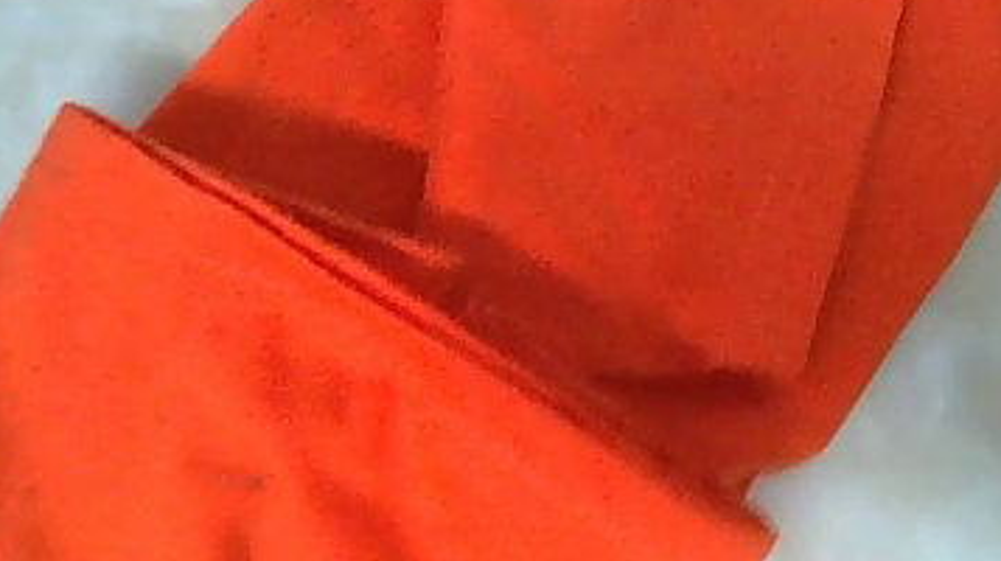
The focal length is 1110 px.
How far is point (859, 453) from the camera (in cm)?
24.9
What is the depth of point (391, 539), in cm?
21.1
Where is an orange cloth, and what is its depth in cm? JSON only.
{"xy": [374, 377], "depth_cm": 21.0}
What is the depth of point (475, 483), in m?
0.210
